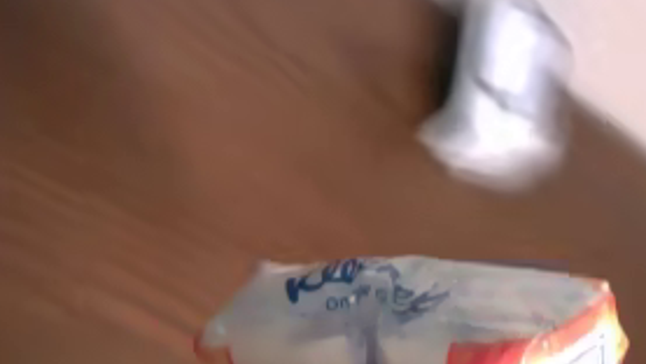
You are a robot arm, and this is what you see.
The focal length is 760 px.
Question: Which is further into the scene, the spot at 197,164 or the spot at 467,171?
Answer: It would be the spot at 467,171.

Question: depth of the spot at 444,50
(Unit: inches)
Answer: 25.1 in, roughly.

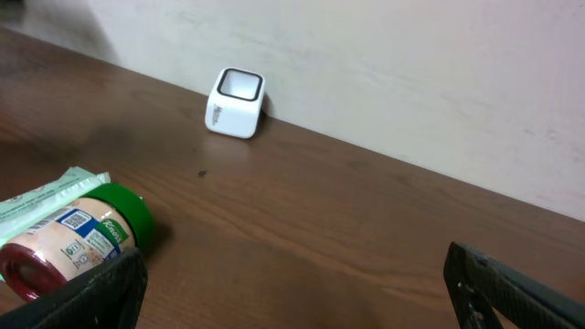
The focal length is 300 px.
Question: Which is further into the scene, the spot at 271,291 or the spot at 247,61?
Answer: It would be the spot at 247,61.

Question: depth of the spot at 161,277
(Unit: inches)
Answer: 10.2 in, roughly.

